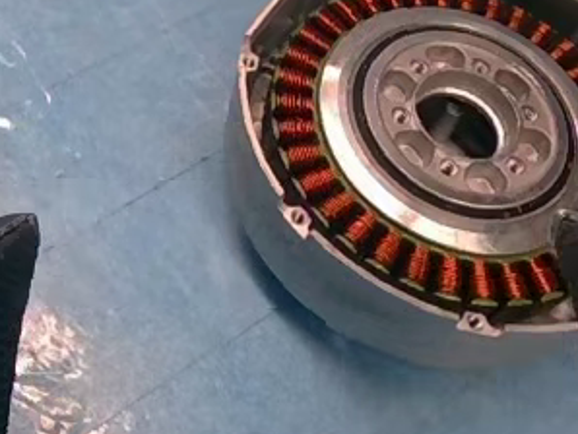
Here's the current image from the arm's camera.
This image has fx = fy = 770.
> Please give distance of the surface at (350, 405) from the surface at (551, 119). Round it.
8cm
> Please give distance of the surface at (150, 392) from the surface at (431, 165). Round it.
7cm
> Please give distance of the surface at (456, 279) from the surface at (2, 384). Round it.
9cm
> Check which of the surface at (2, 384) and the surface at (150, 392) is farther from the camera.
the surface at (150, 392)
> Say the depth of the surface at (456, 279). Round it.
15cm
